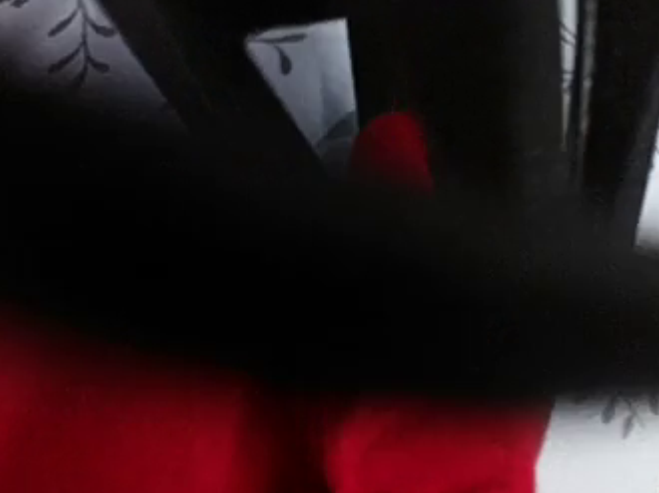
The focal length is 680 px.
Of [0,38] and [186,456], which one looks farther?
[0,38]

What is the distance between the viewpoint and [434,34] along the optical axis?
0.194 feet

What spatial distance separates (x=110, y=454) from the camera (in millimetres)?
107

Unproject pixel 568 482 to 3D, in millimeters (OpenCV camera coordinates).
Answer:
(43, 45, 116)

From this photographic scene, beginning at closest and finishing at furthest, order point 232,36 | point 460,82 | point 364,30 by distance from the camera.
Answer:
point 460,82, point 232,36, point 364,30

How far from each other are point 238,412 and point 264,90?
51 millimetres

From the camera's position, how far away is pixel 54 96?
138 mm

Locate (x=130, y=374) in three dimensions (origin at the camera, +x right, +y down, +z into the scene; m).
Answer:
(-0.034, 0.022, 0.112)

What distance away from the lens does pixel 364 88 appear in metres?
0.13

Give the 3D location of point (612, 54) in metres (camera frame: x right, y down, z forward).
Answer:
(0.038, -0.025, 0.083)

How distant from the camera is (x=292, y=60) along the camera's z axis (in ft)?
0.49

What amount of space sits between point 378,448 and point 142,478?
48 millimetres

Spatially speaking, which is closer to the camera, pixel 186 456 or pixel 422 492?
pixel 422 492

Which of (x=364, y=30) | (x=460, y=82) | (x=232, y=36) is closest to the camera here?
(x=460, y=82)

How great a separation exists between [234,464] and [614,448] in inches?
2.79

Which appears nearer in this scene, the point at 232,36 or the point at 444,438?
the point at 444,438

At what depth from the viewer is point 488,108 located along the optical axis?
61 mm

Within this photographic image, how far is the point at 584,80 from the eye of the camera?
0.09 meters

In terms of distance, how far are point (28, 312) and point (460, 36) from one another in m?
0.09

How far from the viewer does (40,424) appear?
10.9 cm

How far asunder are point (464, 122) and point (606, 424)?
8.4 centimetres

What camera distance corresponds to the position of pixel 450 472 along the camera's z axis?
0.07m

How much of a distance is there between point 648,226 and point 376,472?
0.10 meters
